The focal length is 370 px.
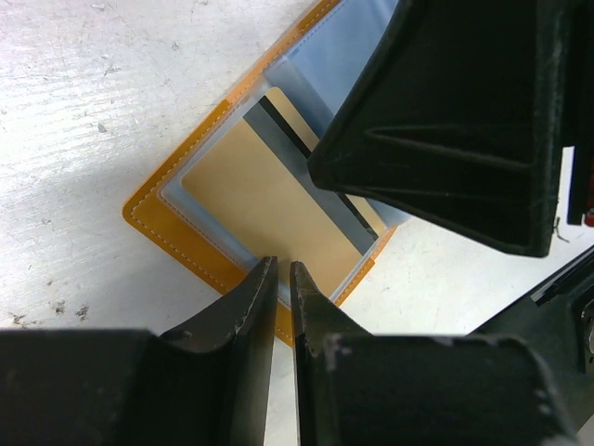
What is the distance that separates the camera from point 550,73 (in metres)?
0.058

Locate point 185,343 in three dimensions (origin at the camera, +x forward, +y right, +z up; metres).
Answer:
(0.068, -0.021, -0.022)

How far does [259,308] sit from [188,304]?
0.059m

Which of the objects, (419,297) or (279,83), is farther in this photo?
(419,297)

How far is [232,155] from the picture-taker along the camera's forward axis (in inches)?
5.56

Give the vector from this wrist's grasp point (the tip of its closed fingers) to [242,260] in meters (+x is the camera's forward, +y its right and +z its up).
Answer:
(0.002, -0.017, 0.003)

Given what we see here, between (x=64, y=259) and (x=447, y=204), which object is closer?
(x=447, y=204)

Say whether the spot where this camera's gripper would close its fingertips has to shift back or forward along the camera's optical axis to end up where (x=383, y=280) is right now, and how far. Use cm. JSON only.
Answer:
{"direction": "forward", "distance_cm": 4.4}

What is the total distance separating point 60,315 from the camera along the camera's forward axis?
12.7cm

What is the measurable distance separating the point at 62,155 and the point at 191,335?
3.42 inches

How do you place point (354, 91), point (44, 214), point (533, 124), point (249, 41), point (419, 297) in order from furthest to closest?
point (419, 297), point (249, 41), point (44, 214), point (354, 91), point (533, 124)

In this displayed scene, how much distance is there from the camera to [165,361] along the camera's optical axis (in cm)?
4.2

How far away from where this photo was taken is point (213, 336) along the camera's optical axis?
0.073 metres

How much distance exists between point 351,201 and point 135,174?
90mm

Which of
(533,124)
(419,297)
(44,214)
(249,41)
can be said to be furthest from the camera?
(419,297)

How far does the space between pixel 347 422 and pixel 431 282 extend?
0.196 m

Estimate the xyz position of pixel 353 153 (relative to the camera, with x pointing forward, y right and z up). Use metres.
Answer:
(0.116, 0.018, 0.023)

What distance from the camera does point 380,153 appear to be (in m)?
0.109

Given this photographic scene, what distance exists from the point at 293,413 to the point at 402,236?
10.6 centimetres

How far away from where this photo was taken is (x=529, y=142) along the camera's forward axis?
72mm

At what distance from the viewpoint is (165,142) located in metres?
0.135

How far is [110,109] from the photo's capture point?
0.411 feet

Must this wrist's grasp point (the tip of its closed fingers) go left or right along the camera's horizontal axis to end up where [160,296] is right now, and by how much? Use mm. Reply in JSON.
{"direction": "left", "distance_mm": 48}

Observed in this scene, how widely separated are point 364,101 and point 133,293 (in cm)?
10.6

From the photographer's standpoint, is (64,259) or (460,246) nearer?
(64,259)

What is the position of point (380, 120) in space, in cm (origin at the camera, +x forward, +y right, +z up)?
(10.1, 2.4, 3.0)

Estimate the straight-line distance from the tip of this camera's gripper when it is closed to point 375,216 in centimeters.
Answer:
5.2
